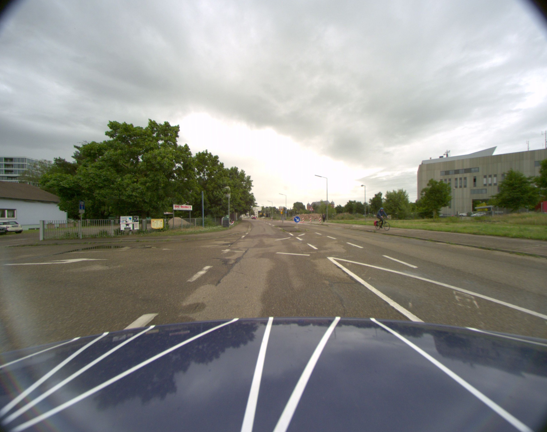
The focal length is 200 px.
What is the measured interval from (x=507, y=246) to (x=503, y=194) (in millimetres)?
39490

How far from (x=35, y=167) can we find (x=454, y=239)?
98.8 metres

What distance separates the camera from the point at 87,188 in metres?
12.6

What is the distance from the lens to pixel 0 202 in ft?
82.3

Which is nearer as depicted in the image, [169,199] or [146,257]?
[146,257]

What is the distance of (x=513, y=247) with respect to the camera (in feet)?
27.3

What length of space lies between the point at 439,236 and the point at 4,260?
881 inches

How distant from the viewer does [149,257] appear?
828cm

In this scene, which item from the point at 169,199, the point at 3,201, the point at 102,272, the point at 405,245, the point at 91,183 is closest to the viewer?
the point at 102,272

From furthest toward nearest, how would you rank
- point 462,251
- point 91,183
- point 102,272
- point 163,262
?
point 91,183 → point 462,251 → point 163,262 → point 102,272

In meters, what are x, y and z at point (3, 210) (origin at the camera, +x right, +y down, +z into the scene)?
(-35.48, -0.75, 25.51)

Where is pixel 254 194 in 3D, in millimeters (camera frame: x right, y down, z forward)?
(-5167, -5678, 52012)

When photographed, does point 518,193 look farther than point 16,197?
Yes

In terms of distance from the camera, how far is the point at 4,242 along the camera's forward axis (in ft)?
48.2

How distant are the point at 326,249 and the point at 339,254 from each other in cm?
119

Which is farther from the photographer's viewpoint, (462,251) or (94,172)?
(94,172)

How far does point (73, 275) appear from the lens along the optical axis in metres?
5.87

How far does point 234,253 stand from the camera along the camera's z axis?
351 inches

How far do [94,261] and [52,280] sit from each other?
88.9 inches

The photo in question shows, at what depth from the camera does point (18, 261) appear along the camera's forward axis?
8.01m

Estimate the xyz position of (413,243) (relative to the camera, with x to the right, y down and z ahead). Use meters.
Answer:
(7.45, 1.48, 10.63)

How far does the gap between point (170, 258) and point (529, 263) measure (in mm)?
12076

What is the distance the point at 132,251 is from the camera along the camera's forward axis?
9.93 meters
